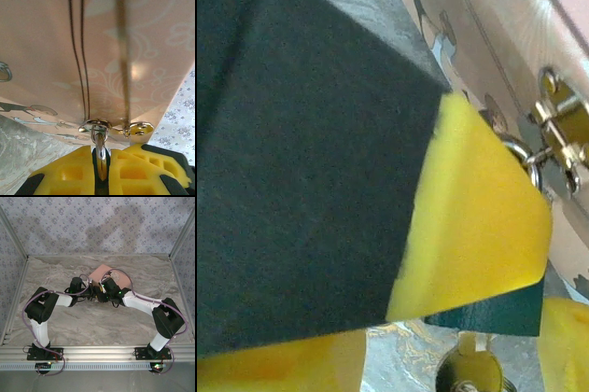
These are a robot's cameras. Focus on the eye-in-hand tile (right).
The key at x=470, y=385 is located 15 millimetres from the end effector's fingertips.
